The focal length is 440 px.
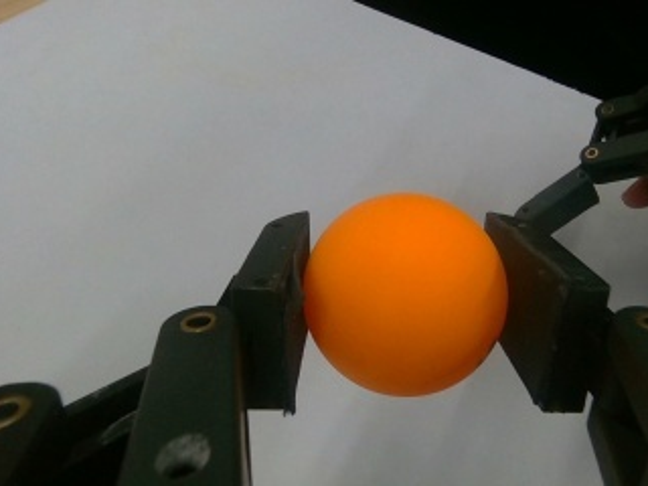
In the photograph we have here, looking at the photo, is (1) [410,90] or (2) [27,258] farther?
(1) [410,90]

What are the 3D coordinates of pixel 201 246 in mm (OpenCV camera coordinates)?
(-62, 2, 229)

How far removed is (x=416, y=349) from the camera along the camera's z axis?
0.264ft

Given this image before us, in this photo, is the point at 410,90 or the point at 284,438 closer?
the point at 284,438

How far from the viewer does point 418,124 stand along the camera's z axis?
0.290 m

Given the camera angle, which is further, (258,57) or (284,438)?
(258,57)

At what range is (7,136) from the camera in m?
0.259

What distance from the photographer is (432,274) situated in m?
0.080

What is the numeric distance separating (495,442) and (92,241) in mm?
212

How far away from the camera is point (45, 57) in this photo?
0.298 m

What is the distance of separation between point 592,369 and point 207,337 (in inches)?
2.58

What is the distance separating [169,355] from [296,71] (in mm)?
279

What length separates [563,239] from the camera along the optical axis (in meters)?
0.246

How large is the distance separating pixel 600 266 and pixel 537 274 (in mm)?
199

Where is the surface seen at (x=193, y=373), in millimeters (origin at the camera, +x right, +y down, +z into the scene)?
(-18, 18, 62)

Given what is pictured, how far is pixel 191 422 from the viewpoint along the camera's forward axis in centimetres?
5.4

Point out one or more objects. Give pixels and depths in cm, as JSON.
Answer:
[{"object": "ball", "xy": [406, 294], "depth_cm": 8.0}]

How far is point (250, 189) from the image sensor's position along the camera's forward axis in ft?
0.825
